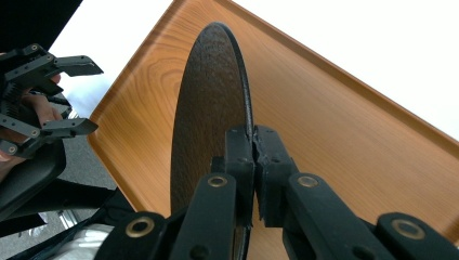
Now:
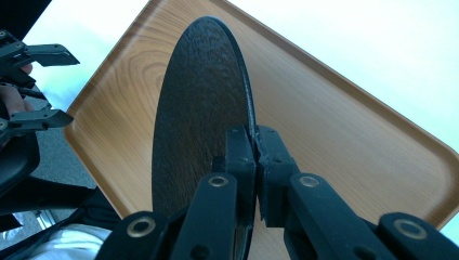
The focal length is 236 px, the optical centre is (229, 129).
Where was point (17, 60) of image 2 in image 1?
[48, 71]
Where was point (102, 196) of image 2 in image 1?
[122, 198]
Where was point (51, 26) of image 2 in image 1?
[74, 36]
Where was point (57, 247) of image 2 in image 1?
[82, 246]
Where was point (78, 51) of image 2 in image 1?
[99, 59]
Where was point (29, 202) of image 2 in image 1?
[55, 202]
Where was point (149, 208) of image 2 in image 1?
[167, 210]
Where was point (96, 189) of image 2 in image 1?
[117, 190]
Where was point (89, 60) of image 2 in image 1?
[110, 67]
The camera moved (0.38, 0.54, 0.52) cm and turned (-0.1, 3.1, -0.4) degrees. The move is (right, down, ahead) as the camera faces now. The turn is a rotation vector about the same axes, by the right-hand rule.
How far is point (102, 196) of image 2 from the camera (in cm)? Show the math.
Same point in image 1: (122, 198)
Lens distortion: small
Without the rotation = (122, 198) rotated by (0.1, -3.1, 0.4) degrees = (106, 199)
Disparity in x = 106 - 102 = 4 px, too small to triangulate
Estimated depth ≈ 41.3 cm
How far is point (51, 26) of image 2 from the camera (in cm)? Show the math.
Same point in image 1: (74, 36)
Lens distortion: small
Without the rotation = (74, 36) rotated by (0.1, -3.1, 0.4) degrees = (56, 31)
Disparity in x = 56 - 51 = 5 px, too small to triangulate
Estimated depth ≈ 36.8 cm
